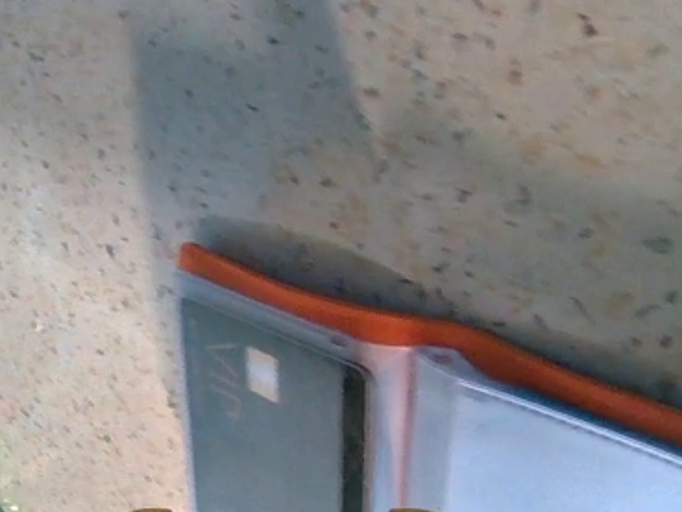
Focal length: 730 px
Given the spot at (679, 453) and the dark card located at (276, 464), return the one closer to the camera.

The spot at (679, 453) is nearer the lens.

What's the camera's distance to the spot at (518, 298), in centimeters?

It's about 12.2 cm away.

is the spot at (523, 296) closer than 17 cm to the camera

yes

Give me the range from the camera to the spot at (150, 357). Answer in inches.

The camera is 8.2 in from the spot at (150, 357).

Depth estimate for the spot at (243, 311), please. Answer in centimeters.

Depth: 15.5 cm.

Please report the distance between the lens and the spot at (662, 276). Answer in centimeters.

The spot at (662, 276) sits about 10.6 cm away.

